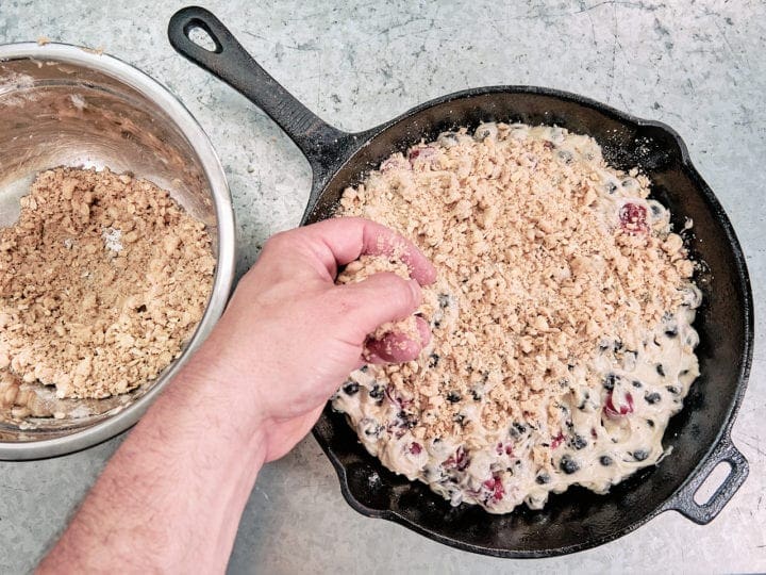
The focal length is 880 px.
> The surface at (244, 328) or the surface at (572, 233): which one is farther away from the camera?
My answer is the surface at (572, 233).
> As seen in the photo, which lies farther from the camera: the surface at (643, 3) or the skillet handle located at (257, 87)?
The surface at (643, 3) is the more distant one.
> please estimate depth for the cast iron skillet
It's roughly 54.9 centimeters from the lens.
